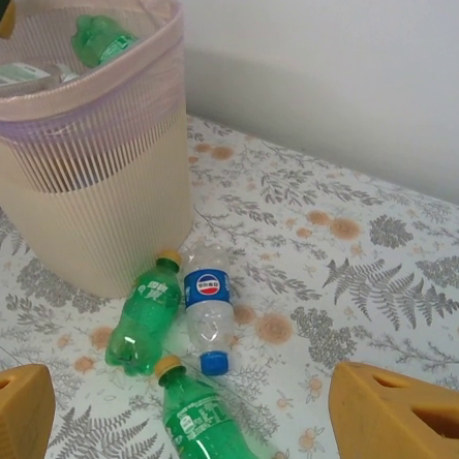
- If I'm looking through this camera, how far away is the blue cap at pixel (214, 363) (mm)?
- The camera is 434 mm from the blue cap at pixel (214, 363).
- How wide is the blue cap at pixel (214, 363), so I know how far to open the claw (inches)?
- Just about 1.2 in.
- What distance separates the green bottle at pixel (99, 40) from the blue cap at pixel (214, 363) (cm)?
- approx 37.9 cm
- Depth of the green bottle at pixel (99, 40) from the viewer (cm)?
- Somewhere near 45.7 cm.
